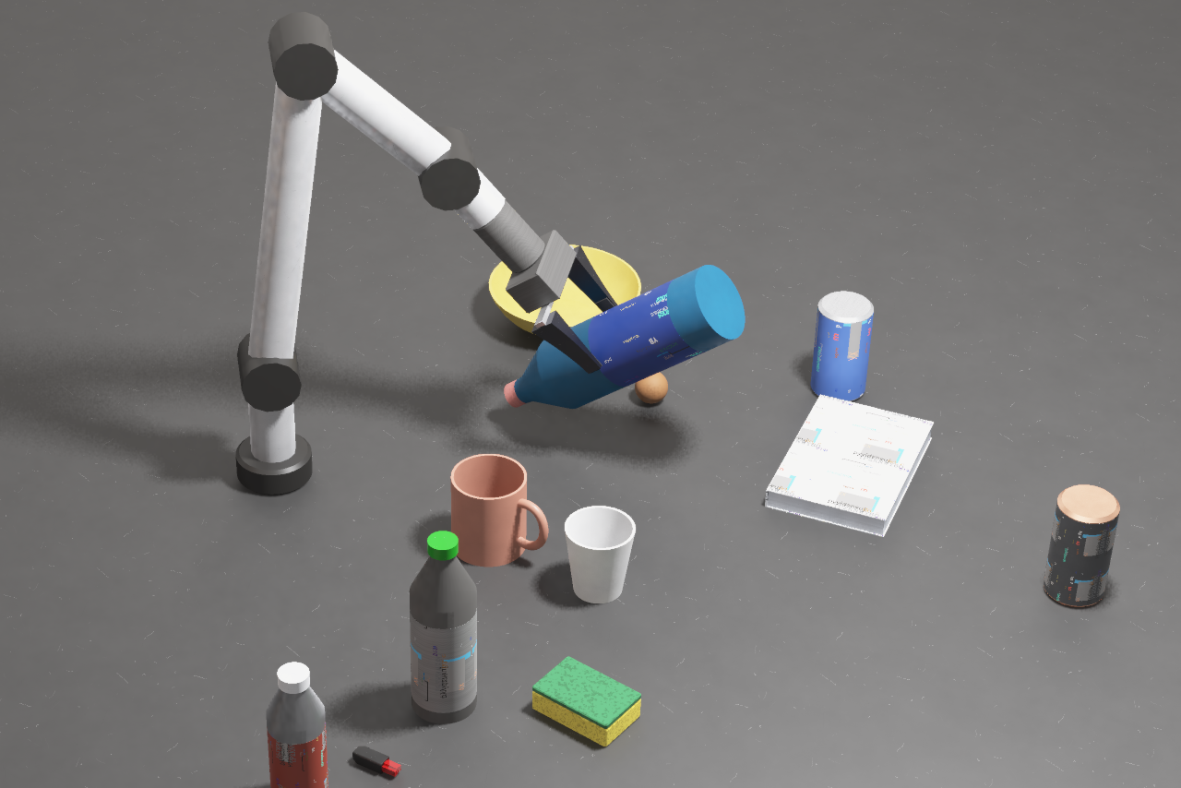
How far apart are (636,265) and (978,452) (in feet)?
1.830

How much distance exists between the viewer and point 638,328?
278.4 centimetres

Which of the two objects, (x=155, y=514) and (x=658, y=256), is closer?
(x=155, y=514)

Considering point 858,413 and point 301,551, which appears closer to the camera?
point 301,551

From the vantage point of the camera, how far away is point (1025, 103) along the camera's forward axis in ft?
11.976

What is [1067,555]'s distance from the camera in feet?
8.801

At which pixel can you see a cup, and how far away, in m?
(599,552), 2.648 m

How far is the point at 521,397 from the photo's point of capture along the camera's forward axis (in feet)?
9.597

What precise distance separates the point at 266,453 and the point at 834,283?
82.0 cm

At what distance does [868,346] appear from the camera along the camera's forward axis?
2991 millimetres

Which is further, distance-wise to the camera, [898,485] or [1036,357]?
[1036,357]

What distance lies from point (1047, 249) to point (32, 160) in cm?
137.6

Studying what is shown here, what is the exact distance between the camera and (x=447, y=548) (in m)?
2.438

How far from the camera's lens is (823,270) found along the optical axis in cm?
326.4

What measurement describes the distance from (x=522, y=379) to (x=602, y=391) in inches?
4.38

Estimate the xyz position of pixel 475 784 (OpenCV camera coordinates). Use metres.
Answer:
(-0.113, 0.383, 2.472)

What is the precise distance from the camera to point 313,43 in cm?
253.4

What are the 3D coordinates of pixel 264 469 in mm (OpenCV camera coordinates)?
(-366, 84, 2825)
